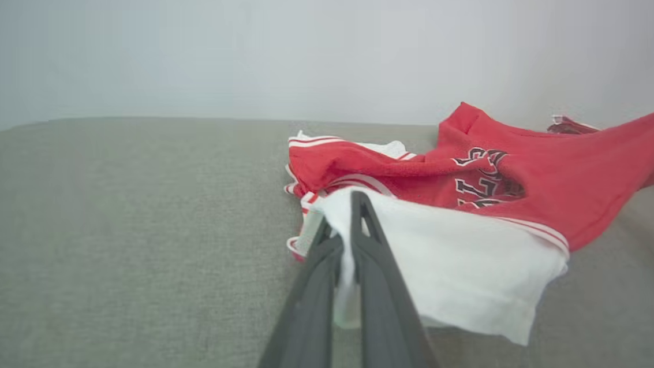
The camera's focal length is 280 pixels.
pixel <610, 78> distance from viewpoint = 692 mm
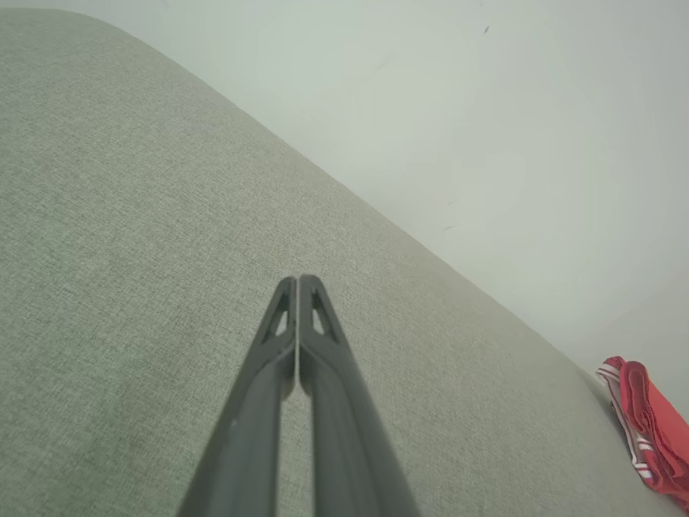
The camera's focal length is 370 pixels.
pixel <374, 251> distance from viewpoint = 375 mm
